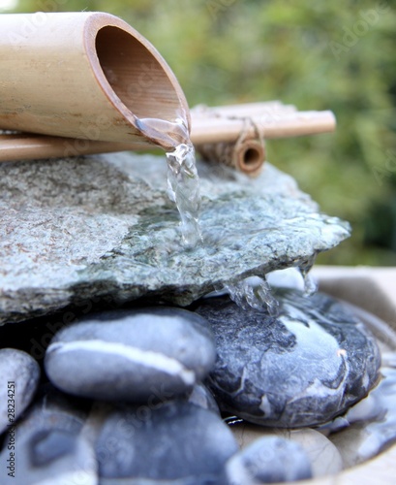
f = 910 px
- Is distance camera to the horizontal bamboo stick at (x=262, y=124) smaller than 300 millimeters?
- No
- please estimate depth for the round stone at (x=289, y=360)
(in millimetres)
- 339 millimeters
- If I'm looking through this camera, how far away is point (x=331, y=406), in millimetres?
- 339 millimeters
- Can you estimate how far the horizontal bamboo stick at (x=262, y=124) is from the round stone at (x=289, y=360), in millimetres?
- 130 millimeters
